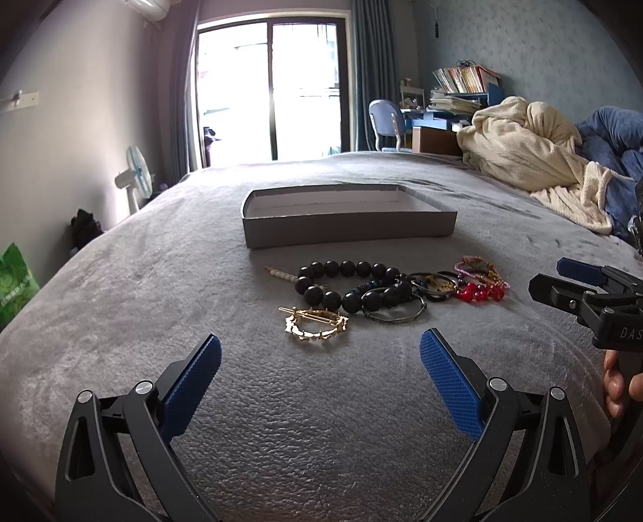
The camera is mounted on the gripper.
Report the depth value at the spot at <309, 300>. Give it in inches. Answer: 7.1
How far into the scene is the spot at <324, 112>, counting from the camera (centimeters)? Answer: 240.2
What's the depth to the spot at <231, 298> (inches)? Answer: 7.6
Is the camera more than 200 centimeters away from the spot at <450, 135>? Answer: Nope.
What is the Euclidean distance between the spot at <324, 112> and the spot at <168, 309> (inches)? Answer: 111.9
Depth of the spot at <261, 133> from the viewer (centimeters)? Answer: 255.9
